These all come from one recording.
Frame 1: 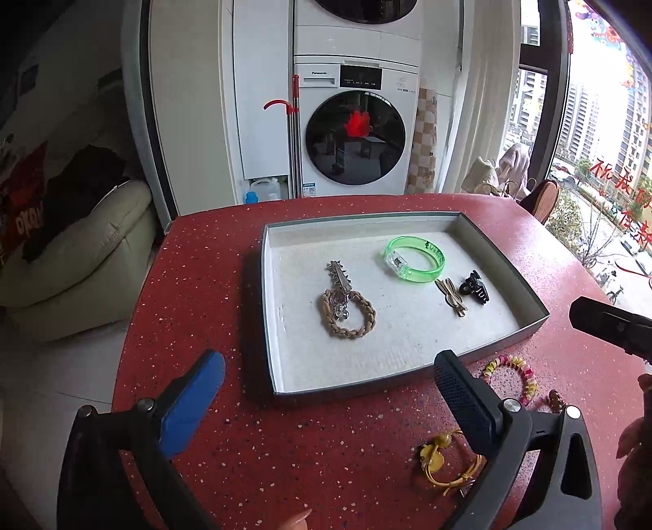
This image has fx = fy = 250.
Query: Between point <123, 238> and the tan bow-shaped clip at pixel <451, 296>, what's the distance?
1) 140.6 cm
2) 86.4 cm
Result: 2
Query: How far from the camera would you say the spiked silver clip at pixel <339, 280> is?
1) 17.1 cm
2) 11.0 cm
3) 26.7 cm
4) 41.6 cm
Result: 3
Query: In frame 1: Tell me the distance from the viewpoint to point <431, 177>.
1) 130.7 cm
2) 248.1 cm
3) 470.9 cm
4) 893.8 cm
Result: 1
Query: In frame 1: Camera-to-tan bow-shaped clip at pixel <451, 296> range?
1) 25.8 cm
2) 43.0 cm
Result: 1
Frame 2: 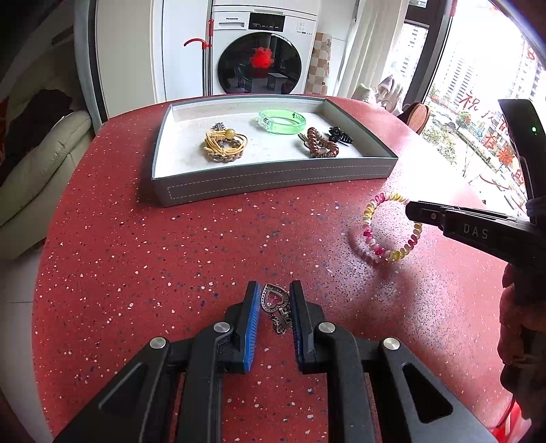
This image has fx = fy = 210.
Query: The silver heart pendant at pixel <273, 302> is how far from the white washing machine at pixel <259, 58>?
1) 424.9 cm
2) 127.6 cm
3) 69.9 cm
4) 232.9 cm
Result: 2
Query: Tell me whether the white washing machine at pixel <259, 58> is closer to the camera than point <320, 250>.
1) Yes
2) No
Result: 2
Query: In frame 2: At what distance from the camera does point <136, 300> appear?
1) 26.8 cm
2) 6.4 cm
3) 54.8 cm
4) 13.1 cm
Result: 4
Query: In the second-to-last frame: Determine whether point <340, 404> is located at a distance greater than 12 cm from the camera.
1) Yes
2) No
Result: 1
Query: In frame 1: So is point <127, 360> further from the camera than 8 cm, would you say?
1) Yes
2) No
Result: 1
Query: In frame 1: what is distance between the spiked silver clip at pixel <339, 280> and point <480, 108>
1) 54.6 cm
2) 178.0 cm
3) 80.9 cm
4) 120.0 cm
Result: 4
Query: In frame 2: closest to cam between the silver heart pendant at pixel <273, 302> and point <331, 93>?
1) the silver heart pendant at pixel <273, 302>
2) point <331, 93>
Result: 1
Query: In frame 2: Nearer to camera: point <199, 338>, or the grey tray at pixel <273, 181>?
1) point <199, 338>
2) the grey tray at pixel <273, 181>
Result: 1
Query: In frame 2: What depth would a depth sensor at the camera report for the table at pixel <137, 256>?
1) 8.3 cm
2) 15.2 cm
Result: 2
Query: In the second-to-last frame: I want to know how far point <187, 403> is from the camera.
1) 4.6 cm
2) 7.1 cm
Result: 2
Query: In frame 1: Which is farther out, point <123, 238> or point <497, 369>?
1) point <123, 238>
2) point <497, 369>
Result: 1
